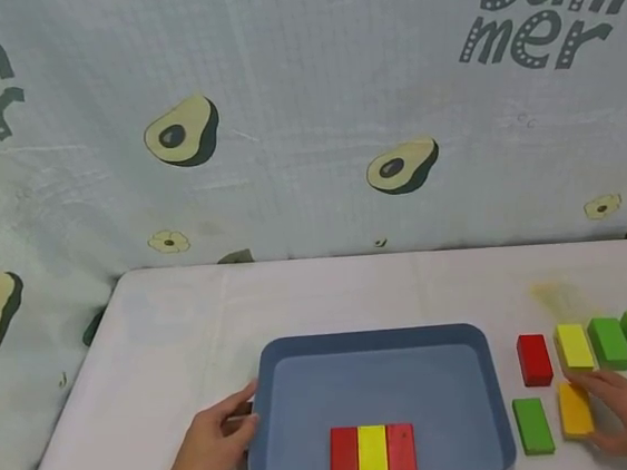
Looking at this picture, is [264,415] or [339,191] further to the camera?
[339,191]

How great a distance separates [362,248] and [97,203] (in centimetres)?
36.6

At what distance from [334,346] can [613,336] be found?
13.12 inches

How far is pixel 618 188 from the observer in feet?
2.290

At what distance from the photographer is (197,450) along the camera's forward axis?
0.525 metres

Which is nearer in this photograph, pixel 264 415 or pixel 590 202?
pixel 264 415

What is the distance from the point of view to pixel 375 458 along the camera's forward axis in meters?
0.567

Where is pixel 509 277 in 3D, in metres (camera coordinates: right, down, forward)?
(0.272, 0.065, 0.725)

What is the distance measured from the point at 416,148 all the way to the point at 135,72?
0.333 m

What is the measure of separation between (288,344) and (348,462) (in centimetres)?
17.3

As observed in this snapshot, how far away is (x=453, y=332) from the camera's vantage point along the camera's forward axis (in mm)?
676

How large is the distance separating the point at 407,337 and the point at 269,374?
6.94 inches

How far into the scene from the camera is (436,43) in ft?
1.773

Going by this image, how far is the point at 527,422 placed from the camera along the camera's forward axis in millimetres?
573

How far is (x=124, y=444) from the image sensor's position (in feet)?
2.048

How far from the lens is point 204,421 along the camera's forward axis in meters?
0.558

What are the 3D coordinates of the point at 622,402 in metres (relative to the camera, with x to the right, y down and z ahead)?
(0.292, 0.175, 0.496)

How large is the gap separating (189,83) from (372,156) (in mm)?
236

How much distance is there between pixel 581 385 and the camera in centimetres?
56.1

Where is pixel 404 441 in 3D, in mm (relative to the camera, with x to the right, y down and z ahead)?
(98, 241, 576)
